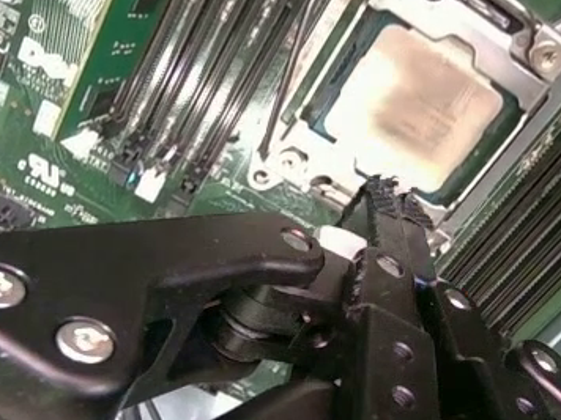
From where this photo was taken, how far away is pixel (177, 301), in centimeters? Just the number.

9.1

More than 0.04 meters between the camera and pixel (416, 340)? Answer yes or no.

yes

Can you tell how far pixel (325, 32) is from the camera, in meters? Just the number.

0.187

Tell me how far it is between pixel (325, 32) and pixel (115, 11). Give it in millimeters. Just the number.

59

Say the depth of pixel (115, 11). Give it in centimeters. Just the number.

16.7

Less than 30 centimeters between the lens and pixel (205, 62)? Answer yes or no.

yes

